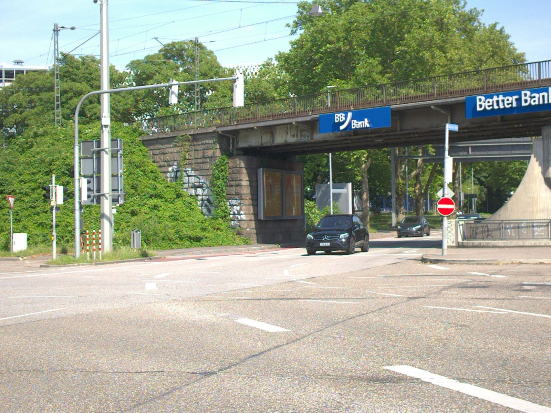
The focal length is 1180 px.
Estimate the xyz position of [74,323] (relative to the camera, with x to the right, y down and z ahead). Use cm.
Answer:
(-244, 141, 1435)

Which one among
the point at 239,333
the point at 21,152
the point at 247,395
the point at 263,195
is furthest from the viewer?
the point at 21,152

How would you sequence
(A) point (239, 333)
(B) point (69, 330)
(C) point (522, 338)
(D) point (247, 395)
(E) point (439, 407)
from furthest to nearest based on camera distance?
1. (B) point (69, 330)
2. (A) point (239, 333)
3. (C) point (522, 338)
4. (D) point (247, 395)
5. (E) point (439, 407)

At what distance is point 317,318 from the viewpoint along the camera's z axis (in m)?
14.0

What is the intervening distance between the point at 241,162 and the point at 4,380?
2132 inches

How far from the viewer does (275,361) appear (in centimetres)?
1017

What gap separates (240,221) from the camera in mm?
63554

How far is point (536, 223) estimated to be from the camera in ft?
142

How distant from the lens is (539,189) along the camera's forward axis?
46.9m

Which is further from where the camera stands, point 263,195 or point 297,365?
point 263,195

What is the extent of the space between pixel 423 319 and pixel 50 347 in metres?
4.41

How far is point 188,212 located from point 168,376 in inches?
2135

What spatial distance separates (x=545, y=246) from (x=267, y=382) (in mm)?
33099

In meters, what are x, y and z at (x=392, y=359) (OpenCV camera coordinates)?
(1.01, 1.31, 10.20)

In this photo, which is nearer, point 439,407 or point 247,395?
point 439,407

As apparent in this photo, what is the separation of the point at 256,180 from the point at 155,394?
178 ft

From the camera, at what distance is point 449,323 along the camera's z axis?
1292 centimetres

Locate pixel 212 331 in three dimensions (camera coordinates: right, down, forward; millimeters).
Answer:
(-678, 1340, 12760)

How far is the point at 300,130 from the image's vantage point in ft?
199

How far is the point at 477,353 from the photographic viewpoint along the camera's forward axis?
417 inches

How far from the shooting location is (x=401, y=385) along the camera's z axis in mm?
8754

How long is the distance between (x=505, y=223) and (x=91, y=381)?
118 feet

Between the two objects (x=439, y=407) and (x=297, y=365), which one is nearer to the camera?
(x=439, y=407)
